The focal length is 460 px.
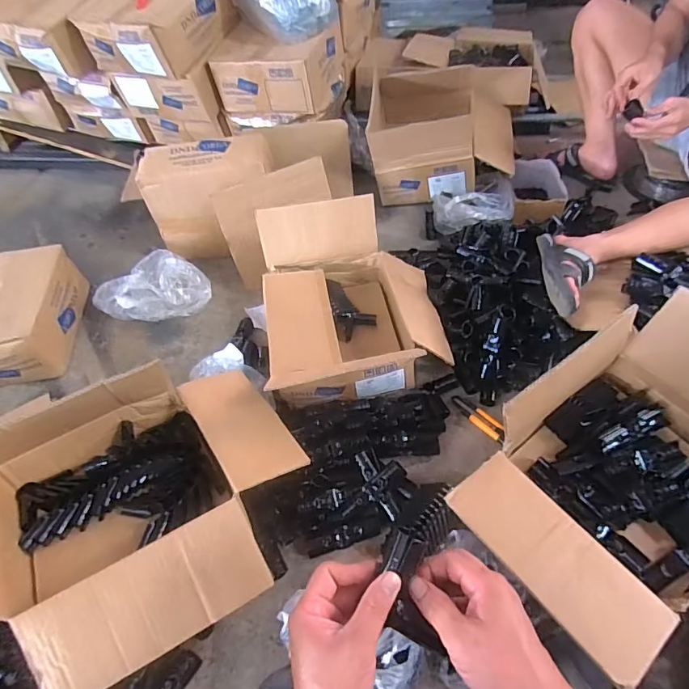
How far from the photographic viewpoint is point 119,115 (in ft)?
4.787

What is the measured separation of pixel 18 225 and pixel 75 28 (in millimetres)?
614

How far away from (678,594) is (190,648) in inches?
28.87

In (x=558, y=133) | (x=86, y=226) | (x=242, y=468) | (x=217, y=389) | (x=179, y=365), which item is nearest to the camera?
(x=242, y=468)

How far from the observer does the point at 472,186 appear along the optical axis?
1315 millimetres

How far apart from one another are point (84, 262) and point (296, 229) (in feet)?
2.291

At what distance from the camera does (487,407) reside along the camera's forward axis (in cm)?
92.6

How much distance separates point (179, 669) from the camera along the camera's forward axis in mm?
692

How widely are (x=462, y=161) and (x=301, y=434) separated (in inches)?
35.22

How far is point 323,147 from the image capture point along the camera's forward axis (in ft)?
4.266

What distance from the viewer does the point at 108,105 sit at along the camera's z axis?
1.428 meters

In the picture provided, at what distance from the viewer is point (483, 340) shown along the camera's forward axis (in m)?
0.941

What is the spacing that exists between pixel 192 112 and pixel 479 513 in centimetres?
130.1

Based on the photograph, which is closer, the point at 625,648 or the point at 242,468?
the point at 625,648

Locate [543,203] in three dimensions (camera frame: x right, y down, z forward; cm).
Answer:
(53.3, -37.9, 123.5)

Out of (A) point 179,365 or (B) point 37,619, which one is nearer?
(B) point 37,619

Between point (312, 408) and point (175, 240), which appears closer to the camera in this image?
point (312, 408)

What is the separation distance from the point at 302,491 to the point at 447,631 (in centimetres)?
48.8

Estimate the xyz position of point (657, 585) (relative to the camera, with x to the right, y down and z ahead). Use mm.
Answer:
(464, 357, 681)

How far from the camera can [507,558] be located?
630 mm

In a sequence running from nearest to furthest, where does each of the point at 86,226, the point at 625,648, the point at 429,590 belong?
the point at 429,590 → the point at 625,648 → the point at 86,226

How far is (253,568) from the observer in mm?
665

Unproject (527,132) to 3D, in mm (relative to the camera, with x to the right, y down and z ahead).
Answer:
(663, -769, 1664)
